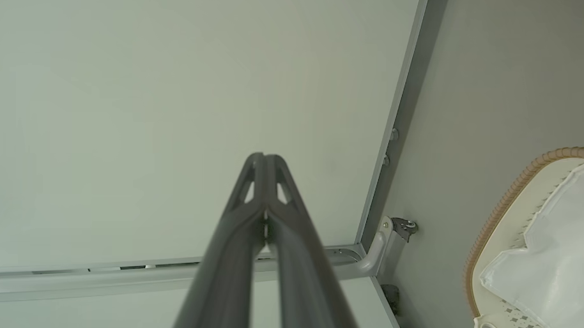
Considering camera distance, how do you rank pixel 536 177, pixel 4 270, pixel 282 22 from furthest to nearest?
pixel 4 270, pixel 282 22, pixel 536 177

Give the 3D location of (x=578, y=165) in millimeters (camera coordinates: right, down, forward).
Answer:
(298, 2, 346)

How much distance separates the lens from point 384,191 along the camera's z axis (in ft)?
3.29

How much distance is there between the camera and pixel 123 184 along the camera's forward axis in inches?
28.59

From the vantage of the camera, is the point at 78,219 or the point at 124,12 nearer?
the point at 124,12

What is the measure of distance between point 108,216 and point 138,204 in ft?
0.29

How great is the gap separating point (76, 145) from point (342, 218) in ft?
2.49

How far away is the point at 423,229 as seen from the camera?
0.87 meters

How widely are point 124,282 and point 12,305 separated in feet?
0.94

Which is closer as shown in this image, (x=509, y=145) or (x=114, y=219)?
(x=509, y=145)

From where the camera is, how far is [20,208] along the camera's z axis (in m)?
0.68

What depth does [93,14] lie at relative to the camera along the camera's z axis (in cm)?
52.2

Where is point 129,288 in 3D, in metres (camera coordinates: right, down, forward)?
(-0.457, 0.354, 0.826)

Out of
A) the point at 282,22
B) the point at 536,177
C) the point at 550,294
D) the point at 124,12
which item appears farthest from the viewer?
the point at 282,22

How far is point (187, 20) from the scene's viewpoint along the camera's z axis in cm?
58.0

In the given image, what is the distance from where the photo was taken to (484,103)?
2.185 ft

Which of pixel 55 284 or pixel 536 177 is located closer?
pixel 536 177

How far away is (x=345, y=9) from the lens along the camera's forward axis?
66.0 cm

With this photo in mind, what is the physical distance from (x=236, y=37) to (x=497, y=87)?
0.52m

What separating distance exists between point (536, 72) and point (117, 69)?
75.9 cm

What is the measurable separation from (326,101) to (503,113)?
1.145 ft

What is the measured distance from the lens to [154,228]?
32.28 inches

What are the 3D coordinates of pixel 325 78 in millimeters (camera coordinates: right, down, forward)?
(77, -199, 734)
